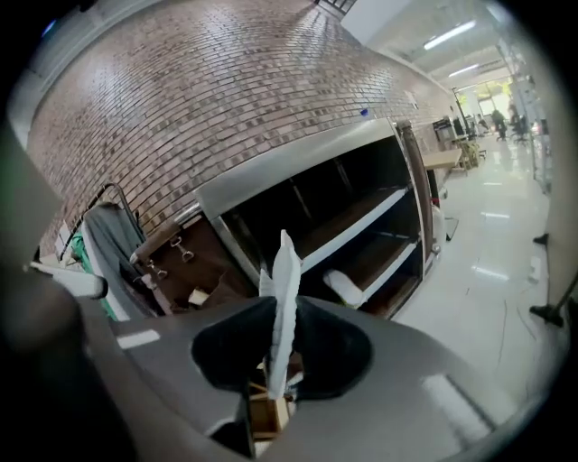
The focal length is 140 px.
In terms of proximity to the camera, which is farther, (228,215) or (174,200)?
(174,200)

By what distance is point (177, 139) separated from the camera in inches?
24.14

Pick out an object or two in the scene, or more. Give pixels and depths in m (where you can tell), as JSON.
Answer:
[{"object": "slipper", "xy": [286, 289]}, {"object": "shelf", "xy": [362, 216], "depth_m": 0.470}]

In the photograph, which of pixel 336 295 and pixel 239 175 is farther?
pixel 336 295

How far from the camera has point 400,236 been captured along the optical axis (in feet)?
2.205

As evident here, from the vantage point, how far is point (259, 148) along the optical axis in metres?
0.773

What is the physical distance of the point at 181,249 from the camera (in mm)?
285

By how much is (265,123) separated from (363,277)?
107.2cm

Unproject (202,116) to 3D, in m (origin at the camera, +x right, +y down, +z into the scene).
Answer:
(-0.551, -0.728, 0.635)

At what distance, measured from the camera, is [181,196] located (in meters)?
0.681

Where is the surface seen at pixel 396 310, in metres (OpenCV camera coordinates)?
(0.618, 0.462, 0.591)

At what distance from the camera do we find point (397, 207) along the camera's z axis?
0.627 meters

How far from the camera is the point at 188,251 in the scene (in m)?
0.296

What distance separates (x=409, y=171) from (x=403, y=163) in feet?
0.153

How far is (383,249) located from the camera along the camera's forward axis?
2.187 ft

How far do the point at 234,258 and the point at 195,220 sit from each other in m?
0.134

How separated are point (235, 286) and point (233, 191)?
0.793 ft
